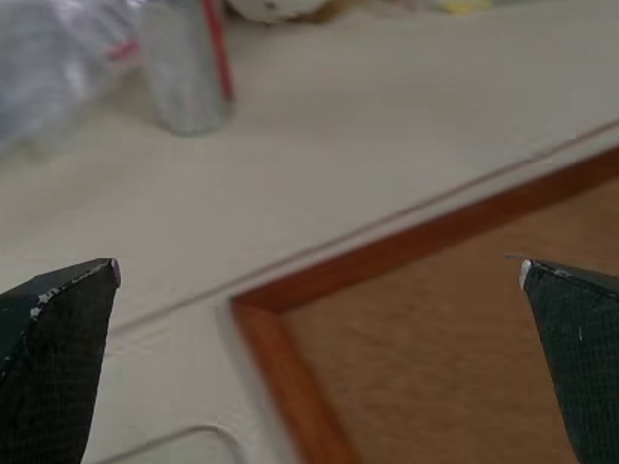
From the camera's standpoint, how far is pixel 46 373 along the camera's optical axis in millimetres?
70

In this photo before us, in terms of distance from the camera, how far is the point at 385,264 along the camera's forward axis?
0.961 feet

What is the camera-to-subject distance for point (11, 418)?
0.203ft

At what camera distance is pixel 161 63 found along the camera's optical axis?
0.343m

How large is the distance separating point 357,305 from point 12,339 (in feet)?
0.713

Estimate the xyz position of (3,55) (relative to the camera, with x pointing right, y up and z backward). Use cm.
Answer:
(-19.4, 11.2, -35.8)

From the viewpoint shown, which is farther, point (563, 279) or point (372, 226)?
point (372, 226)

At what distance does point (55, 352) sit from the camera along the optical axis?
0.240ft

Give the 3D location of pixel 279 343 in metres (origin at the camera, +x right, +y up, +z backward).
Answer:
(-0.014, -0.050, -0.264)

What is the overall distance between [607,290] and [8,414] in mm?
80

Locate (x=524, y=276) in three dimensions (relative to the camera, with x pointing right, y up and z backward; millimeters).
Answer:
(37, -8, -106)

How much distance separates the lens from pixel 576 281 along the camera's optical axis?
0.093 meters

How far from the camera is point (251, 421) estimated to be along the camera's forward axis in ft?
0.798

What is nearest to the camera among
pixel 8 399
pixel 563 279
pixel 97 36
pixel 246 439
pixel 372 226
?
pixel 8 399

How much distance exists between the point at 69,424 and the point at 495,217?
0.266 metres

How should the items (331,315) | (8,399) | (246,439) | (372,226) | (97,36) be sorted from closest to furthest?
(8,399) < (246,439) < (331,315) < (372,226) < (97,36)

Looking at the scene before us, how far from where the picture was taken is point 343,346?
0.260m

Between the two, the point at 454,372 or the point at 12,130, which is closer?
the point at 454,372

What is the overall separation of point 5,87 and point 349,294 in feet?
0.817

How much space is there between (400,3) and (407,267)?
277mm

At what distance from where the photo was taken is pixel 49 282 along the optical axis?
0.084m

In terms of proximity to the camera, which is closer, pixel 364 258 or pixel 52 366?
pixel 52 366

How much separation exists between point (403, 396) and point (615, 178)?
0.175 m
